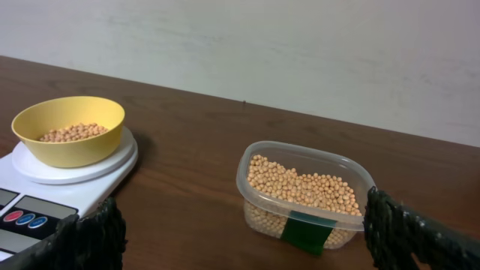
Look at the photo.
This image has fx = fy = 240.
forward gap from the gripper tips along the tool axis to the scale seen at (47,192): 5.8 in
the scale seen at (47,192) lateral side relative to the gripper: left
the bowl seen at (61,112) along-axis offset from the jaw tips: 9.6 in
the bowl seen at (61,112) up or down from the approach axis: down
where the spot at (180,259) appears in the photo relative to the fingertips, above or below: below
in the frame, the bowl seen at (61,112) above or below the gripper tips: above
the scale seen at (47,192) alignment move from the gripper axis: left by 8.5 in / down by 4.0 in
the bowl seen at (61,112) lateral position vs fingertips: left by 9.7 in
